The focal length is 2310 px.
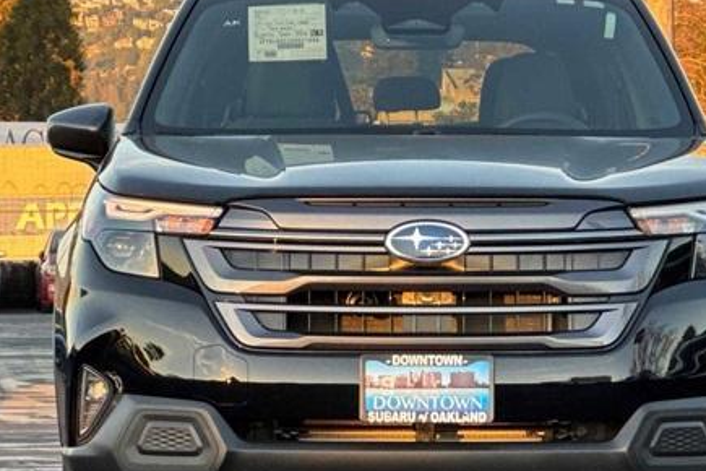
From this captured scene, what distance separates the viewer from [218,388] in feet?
20.9

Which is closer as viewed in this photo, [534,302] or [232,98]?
[534,302]

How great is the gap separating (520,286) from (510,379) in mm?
266

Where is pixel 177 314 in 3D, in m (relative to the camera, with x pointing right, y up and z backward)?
(-0.49, -0.22, -6.43)

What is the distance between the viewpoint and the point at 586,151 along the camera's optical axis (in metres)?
7.13

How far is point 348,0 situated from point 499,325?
2.14 m

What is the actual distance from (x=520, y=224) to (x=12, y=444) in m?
5.87

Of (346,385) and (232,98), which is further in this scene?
(232,98)

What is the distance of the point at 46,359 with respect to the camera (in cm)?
1997

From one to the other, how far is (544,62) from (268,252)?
1.94 m

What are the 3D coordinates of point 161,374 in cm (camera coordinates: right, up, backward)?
(-53, -39, -643)

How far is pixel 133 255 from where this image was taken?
656 centimetres

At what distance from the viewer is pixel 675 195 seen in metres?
6.59

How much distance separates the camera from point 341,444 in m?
6.35

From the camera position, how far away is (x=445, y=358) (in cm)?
633

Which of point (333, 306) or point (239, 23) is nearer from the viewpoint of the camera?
point (333, 306)

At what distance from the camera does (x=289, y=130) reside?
749 cm

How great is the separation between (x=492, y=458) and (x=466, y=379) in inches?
9.1

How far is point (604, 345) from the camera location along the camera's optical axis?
6376 millimetres

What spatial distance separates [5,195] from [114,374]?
48561mm

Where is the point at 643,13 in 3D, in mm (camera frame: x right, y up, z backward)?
(1036, 790, -8238)
